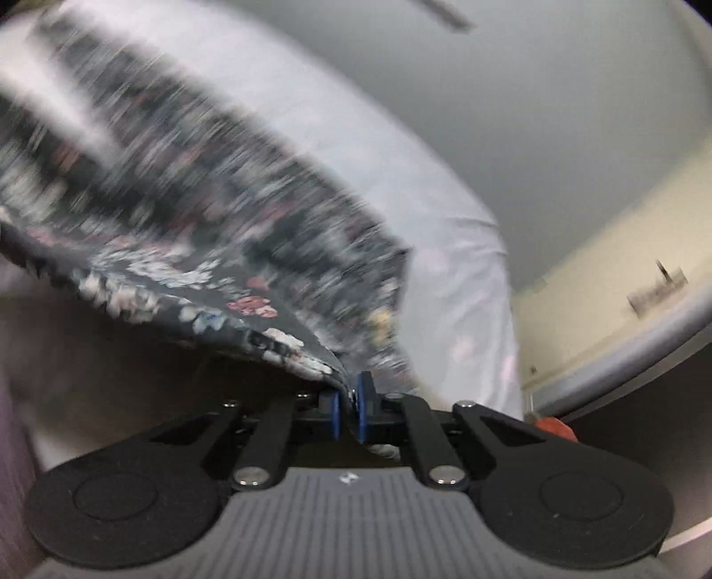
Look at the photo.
What depth would a depth sensor at the camera report for the spot at [419, 381] (meters)? Tell me briefly.
=> It's roughly 0.394 m from the lens.
How far are the spot at [589, 371] and the spot at [94, 409] from each other (meters)? Tell me briefly.
=> approx 1.728 m
Which is the more faraway one, the spot at [256, 78] or the spot at [70, 357]? Tell me briefly.
=> The spot at [256, 78] lies farther out.
How much farther from the camera is the spot at [337, 160] than the spot at [94, 409] (meters)? Tell me briefly.
=> About 0.443 m further away.
